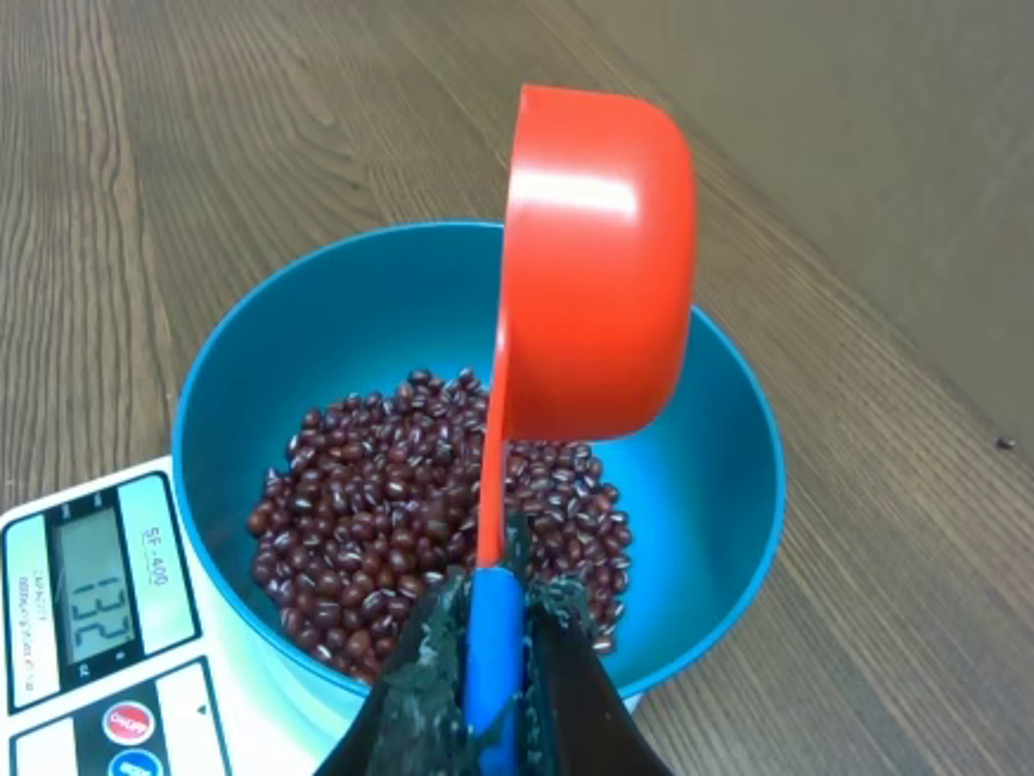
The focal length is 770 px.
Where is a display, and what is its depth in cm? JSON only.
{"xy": [93, 578], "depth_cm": 25.5}
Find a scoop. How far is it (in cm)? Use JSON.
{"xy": [599, 240], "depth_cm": 10.9}
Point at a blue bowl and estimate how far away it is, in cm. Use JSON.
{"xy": [377, 311], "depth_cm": 27.9}
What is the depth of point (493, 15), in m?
0.655
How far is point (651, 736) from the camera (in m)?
0.262
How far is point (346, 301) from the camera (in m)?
0.268
